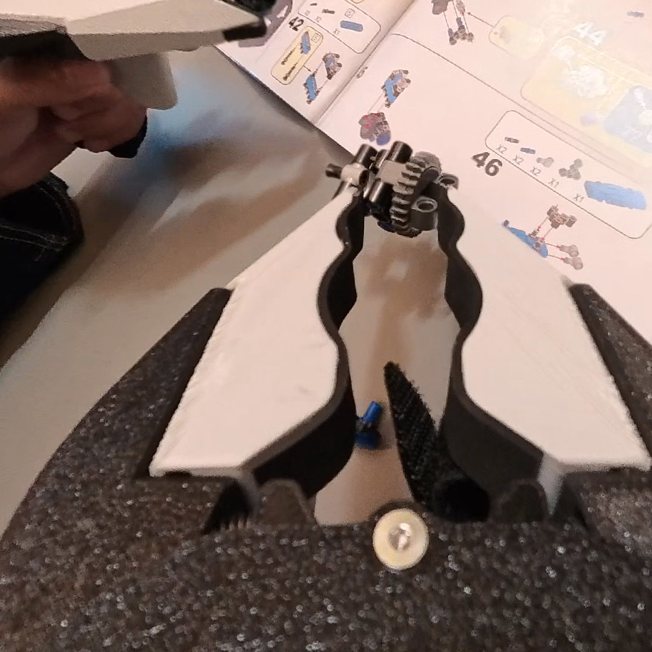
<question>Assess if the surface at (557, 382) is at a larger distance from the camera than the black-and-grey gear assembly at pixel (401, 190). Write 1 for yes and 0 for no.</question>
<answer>0</answer>
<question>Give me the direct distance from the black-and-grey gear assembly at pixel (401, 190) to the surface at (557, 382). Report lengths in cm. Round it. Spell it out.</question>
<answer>nine centimetres</answer>
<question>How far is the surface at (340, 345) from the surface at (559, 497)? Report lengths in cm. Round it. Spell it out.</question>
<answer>four centimetres</answer>
